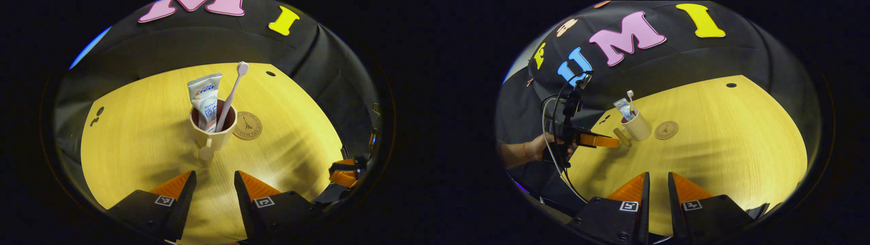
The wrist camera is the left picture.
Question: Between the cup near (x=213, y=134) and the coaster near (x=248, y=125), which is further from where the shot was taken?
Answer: That would be the coaster.

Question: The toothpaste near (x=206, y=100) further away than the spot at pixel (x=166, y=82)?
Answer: No.

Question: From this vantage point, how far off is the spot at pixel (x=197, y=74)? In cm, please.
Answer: It's 39.9 centimetres away.

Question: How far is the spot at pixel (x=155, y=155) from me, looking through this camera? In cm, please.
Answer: The camera is 22.8 centimetres from the spot at pixel (x=155, y=155).

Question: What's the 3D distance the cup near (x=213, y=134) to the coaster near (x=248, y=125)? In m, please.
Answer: Best guess: 0.155 metres.

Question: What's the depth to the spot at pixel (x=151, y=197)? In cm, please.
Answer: About 6.3 centimetres from the camera.

